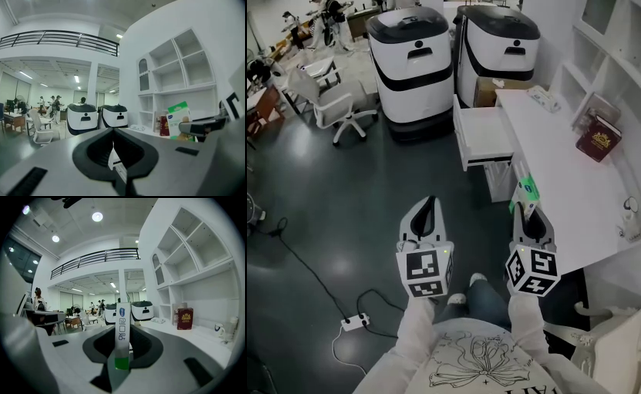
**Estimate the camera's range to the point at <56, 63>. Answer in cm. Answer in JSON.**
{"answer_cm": 192}

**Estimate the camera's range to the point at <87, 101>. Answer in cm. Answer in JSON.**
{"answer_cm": 180}

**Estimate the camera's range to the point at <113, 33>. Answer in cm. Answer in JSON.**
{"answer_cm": 318}

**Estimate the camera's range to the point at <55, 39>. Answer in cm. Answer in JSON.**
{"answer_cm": 133}

